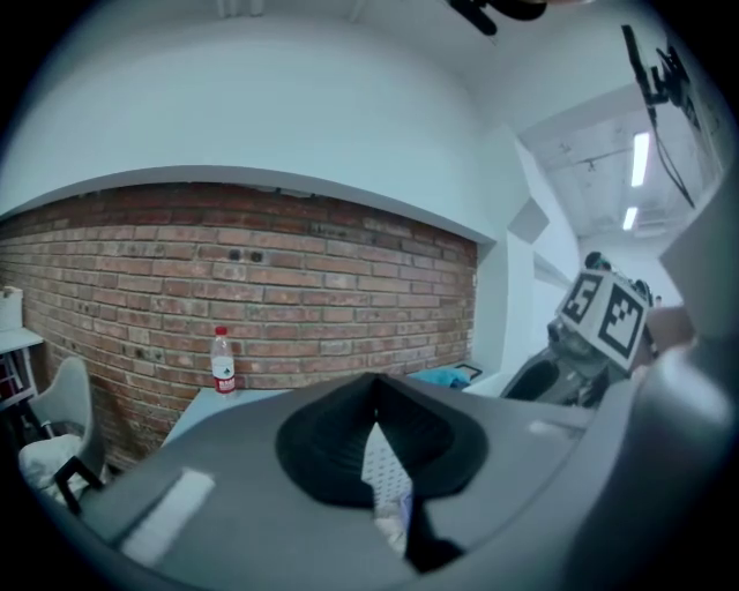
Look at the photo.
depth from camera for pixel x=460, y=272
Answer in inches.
34.0 inches
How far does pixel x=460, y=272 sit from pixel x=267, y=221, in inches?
35.4 inches
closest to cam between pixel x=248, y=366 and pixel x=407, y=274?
Pixel x=248, y=366
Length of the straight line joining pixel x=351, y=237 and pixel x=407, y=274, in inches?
10.8 inches
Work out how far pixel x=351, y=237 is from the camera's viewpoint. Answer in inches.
24.4 inches
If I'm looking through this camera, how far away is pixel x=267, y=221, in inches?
19.7 inches
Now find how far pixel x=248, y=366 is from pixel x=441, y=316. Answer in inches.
32.2 inches
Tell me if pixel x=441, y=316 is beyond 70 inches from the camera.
No
